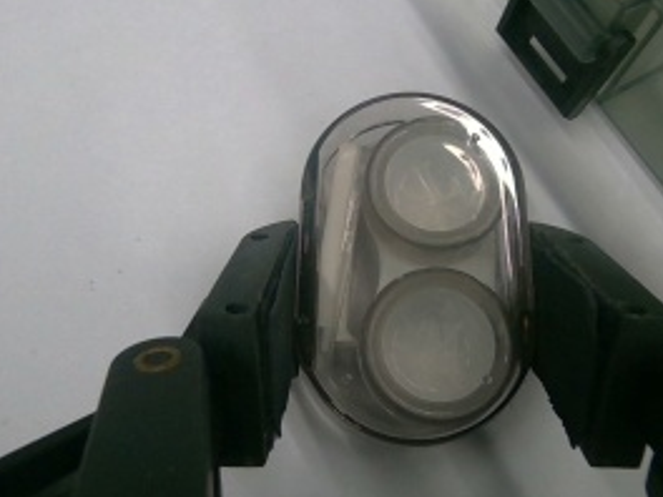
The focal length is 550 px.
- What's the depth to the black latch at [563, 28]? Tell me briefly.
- That's 10.0 cm.
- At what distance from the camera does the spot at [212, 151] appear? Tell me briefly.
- I'd say 12.2 cm.
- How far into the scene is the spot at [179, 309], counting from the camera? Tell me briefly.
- Somewhere near 11.2 cm.
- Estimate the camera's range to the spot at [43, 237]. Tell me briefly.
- Maybe 11.8 cm.
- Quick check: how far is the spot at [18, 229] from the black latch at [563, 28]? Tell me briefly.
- Around 11.7 cm, point to point.
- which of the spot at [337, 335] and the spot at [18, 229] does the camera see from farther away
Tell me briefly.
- My answer is the spot at [18, 229].
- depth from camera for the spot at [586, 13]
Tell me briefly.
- That's 9.4 cm.
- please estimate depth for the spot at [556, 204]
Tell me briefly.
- That's 11.3 cm.
